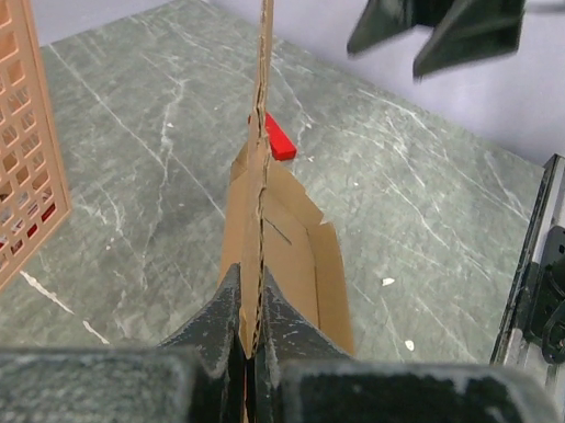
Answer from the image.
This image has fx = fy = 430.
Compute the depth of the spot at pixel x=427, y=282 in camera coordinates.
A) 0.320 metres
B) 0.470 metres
B)
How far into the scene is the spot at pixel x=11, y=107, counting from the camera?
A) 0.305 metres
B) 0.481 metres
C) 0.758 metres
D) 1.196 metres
A)
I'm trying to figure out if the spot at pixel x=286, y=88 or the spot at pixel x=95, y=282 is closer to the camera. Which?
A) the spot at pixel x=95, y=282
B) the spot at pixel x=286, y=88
A)
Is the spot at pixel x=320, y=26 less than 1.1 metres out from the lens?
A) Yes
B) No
A)
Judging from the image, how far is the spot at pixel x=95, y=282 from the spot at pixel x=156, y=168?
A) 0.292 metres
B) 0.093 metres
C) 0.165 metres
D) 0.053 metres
C)
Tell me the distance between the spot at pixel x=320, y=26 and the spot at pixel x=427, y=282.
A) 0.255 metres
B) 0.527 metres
B)
